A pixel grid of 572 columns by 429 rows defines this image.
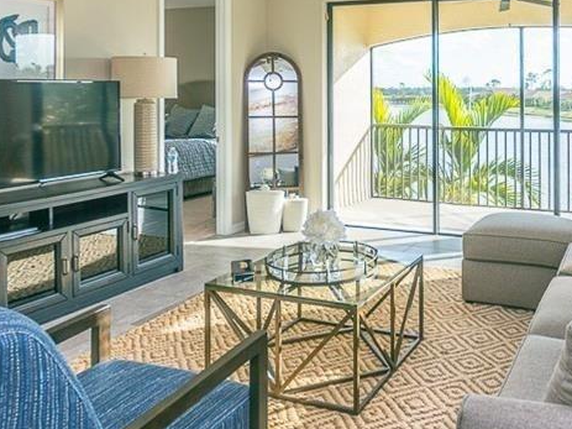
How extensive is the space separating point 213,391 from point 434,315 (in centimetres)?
208

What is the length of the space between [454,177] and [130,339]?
3542mm

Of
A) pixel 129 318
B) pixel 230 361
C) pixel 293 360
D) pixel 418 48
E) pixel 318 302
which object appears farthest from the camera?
pixel 418 48

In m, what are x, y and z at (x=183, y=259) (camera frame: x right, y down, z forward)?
(-0.78, 0.34, 5.37)

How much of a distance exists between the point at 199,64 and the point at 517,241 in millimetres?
7045

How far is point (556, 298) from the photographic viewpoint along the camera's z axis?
8.31 feet

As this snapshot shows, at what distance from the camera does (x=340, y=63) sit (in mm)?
6464

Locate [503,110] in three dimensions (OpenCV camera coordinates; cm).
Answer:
(206, -98, 563)

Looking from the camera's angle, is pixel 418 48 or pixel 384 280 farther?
pixel 418 48

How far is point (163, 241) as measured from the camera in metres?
5.12

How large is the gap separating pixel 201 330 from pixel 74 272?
104 cm

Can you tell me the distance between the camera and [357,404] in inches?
106

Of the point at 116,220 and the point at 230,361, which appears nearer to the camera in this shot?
the point at 230,361

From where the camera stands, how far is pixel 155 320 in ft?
13.3

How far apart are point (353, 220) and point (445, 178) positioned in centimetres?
109

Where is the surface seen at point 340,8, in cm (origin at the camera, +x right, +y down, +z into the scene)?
(56, -213, 633)

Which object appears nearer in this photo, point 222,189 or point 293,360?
point 293,360

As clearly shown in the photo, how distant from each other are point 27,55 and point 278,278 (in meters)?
2.60

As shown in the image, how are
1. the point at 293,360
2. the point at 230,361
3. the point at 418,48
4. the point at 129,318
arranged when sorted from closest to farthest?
1. the point at 230,361
2. the point at 293,360
3. the point at 129,318
4. the point at 418,48

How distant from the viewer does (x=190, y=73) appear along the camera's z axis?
9800mm

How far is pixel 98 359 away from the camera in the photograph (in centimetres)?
239

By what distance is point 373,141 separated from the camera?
6478 millimetres

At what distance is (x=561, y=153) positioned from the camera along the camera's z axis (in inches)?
215
